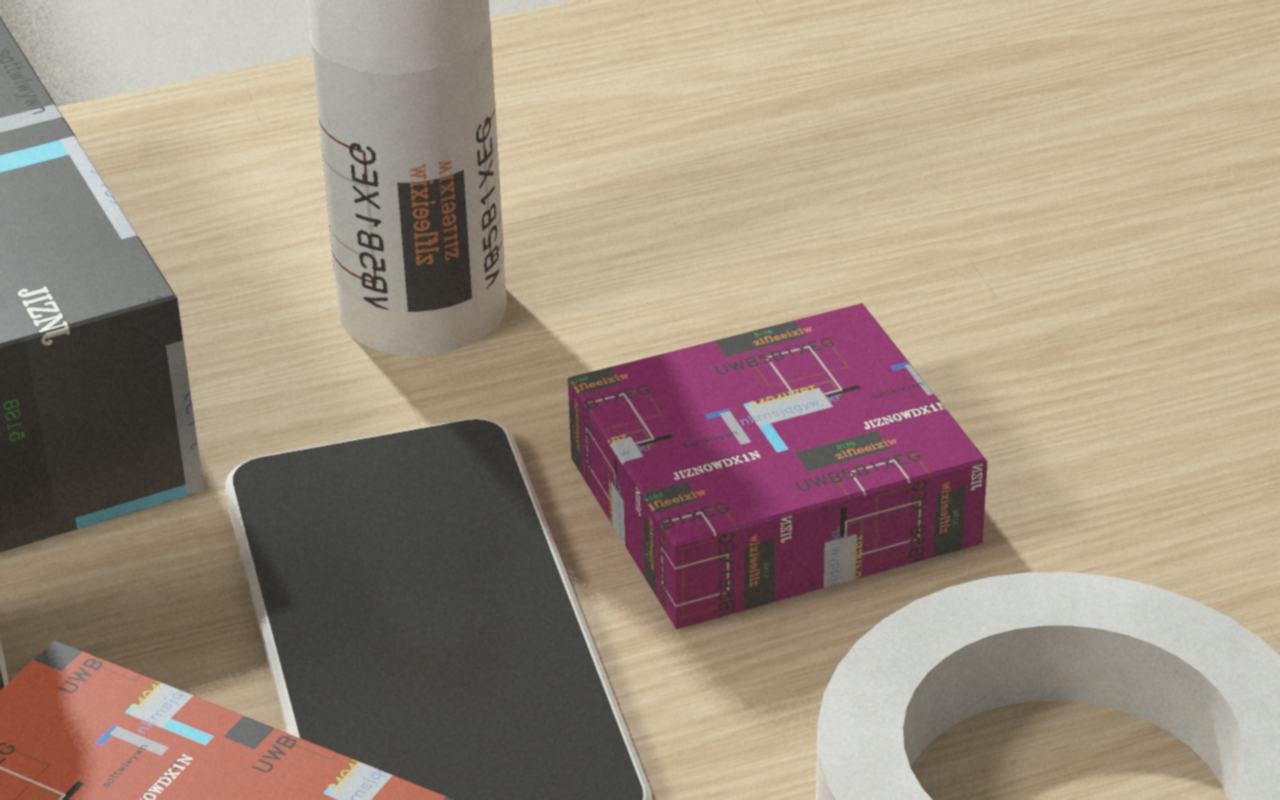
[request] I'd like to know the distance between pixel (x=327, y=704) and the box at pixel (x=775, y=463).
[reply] It's about 12.7 cm.
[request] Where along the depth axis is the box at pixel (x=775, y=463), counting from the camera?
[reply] It's about 76.4 cm away.
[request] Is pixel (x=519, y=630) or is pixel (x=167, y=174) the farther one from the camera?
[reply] Pixel (x=167, y=174) is further away.
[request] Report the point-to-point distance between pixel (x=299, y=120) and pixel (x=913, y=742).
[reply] ~33.3 cm
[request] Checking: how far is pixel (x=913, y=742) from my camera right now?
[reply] The depth is 71.5 cm.
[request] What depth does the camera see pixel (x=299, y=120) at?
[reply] 94.9 cm.
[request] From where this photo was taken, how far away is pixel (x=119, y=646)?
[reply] Close to 75.7 cm.
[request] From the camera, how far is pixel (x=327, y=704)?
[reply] Maybe 72.7 cm.
